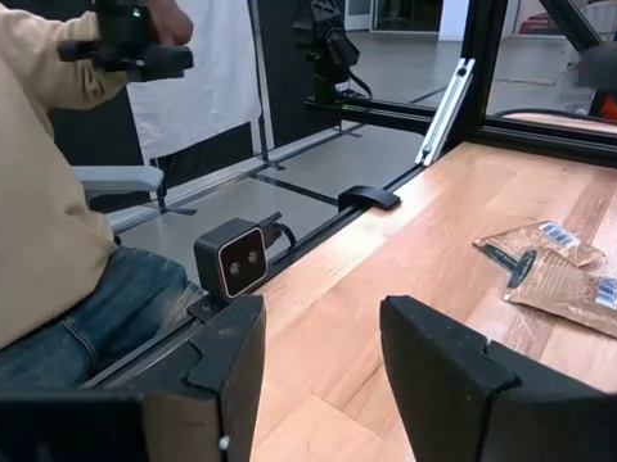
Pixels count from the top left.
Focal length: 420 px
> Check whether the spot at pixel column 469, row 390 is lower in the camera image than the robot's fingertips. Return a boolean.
true
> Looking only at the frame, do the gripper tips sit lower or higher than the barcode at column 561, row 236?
lower
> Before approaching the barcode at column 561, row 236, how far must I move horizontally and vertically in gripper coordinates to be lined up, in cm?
right: 22.8 centimeters and down: 7.2 centimeters
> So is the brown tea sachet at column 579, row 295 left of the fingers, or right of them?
right
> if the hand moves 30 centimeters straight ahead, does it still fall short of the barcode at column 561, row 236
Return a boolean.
false
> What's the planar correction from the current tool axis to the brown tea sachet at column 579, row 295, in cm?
right: 19.8 centimeters and down: 8.8 centimeters
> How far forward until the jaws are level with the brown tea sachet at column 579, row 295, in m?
0.160 meters
